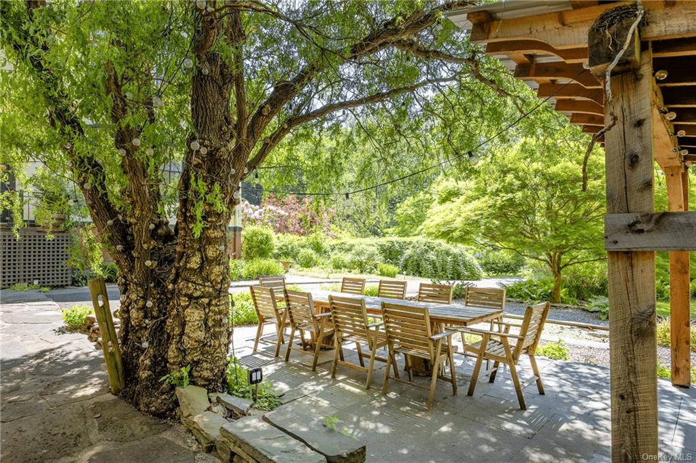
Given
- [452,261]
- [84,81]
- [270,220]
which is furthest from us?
[270,220]

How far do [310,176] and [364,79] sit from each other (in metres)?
1.42

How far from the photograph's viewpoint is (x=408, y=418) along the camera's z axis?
3293 mm

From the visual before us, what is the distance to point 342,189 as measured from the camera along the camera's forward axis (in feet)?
21.2

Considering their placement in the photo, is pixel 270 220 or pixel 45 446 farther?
pixel 270 220

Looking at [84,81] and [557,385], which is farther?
[557,385]

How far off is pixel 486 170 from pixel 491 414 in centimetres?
644

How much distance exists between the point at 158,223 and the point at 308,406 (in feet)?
6.89

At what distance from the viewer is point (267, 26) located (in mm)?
4234

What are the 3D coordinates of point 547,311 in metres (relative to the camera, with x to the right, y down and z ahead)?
(1.80, 0.72, 3.70)

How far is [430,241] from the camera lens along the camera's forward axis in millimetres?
15617

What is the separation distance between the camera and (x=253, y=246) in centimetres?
1578

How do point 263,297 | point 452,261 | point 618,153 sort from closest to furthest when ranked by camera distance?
point 618,153 < point 263,297 < point 452,261

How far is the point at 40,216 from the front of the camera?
398cm

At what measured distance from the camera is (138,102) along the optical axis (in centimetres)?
291

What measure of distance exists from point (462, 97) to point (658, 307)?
5950mm

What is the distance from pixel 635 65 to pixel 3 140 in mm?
4066

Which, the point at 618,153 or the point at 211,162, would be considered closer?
the point at 618,153

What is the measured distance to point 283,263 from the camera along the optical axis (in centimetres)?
1670

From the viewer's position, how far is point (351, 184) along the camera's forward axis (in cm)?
685

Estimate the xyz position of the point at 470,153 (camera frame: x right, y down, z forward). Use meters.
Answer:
(1.52, -0.97, 5.10)

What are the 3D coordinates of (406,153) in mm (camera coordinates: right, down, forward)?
(872, -1178, 6148)

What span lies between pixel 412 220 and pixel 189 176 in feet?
55.8
